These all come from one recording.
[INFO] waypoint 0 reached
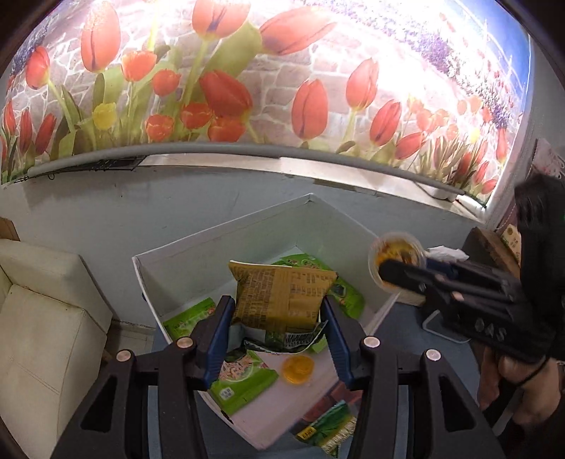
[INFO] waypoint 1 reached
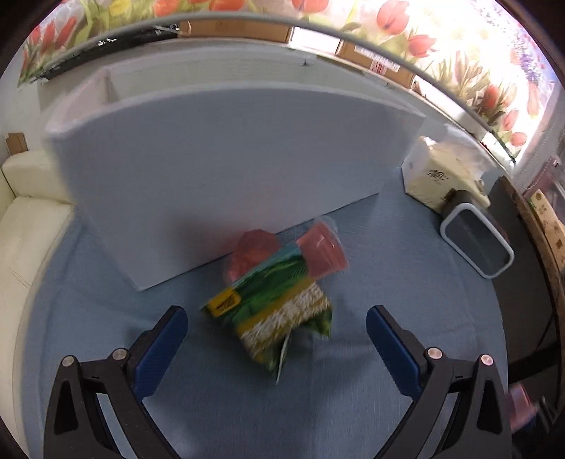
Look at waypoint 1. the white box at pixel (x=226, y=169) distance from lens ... 9.4cm
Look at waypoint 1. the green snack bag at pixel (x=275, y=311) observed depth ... 11.0cm
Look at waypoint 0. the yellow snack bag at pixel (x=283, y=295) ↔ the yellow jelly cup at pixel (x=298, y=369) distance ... 17.9cm
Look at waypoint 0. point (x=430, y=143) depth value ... 34.7cm
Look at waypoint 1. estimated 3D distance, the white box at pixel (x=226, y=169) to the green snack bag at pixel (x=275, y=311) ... 7.4cm
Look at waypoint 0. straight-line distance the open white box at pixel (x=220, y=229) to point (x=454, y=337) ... 46.3cm
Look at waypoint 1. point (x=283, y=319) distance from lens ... 10.8cm
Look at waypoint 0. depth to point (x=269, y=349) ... 10.6cm
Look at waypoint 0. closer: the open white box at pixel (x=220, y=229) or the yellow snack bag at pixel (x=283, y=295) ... the yellow snack bag
